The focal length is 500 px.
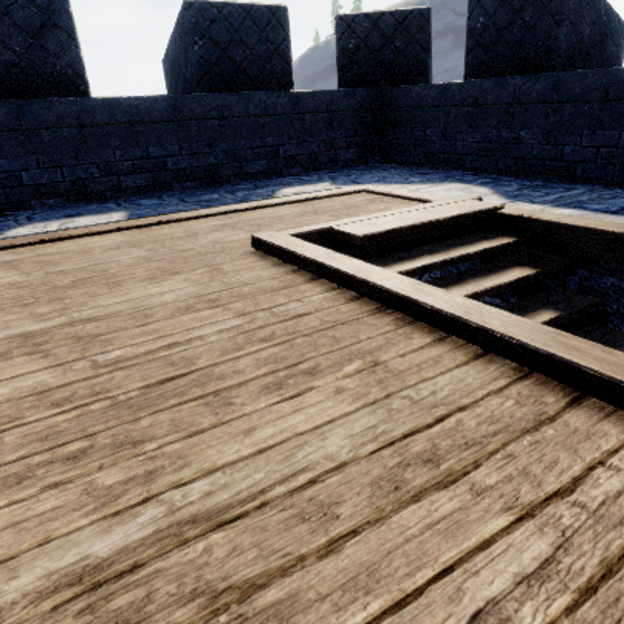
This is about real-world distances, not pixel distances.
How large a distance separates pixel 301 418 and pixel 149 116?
5306mm

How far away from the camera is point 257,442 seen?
1.37 metres

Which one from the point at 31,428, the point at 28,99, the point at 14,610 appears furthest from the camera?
the point at 28,99

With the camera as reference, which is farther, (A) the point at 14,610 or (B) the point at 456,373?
(B) the point at 456,373

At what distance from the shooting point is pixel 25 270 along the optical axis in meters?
3.20

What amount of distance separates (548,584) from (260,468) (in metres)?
0.70

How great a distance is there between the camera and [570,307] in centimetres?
321

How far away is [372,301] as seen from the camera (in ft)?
7.57

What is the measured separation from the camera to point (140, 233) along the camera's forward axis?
13.2 feet

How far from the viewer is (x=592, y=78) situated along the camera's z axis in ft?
15.3

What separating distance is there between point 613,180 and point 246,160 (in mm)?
4210

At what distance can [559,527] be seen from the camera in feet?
3.29

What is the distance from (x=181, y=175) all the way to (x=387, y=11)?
380cm

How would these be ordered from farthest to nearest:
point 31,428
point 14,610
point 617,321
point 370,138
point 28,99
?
point 370,138, point 28,99, point 617,321, point 31,428, point 14,610

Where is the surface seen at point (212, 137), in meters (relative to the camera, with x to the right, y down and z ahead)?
(-1.19, -2.10, 6.21)

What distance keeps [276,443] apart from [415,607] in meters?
0.59

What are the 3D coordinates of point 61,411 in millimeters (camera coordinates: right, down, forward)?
(-790, 318, 1600)

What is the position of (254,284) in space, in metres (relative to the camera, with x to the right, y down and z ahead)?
(-0.30, -0.14, 2.65)

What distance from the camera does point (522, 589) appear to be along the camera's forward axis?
879mm

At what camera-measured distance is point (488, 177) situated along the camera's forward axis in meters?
5.69

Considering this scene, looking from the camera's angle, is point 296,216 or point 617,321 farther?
point 296,216

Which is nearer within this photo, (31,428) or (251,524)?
(251,524)

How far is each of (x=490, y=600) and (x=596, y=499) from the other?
0.39 m
